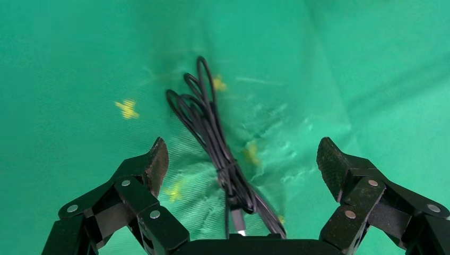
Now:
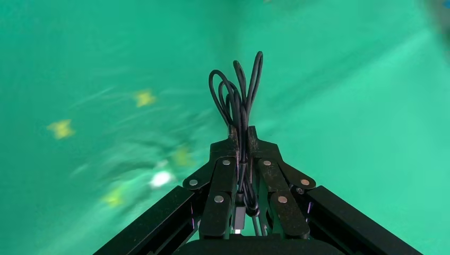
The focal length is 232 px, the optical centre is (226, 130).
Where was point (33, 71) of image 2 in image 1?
[111, 40]
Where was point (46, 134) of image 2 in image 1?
[118, 112]
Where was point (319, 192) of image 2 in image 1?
on the gripper
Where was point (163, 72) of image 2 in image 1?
[245, 56]
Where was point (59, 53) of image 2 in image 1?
[139, 22]
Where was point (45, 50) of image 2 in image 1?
[125, 17]
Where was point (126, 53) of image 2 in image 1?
[208, 30]
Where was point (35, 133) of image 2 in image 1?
[107, 109]
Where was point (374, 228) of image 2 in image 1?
on the gripper
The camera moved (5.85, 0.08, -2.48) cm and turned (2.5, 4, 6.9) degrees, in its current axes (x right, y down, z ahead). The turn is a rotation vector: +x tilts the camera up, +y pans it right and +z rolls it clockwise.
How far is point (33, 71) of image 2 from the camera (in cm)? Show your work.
Match in image 1: (111, 40)
Lens distortion: small
Without the rotation = (111, 40) rotated by (-2.5, -4, -6.9) degrees = (82, 64)
Disparity in x = 82 - 33 = 49 px
Pixels from centre = 82 - 226 = -144 px
Depth = (focal length * move right - pixels from centre * move ahead) / disparity = (232 * 5.85 - (-144) * (-2.48)) / 49 = (1357.2 - 357.12) / 49 = 1000.08 / 49 = 20.4 cm
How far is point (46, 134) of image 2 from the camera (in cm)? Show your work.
Match in image 1: (118, 112)
Lens distortion: small
Without the rotation = (118, 112) rotated by (-2.5, -4, -6.9) degrees = (97, 136)
Disparity in x = 97 - 46 = 51 px
Pixels from centre = 97 - 226 = -129 px
Depth = (focal length * move right - pixels from centre * move ahead) / disparity = (232 * 5.85 - (-129) * (-2.48)) / 51 = (1357.2 - 319.92) / 51 = 1037.28 / 51 = 20.3 cm
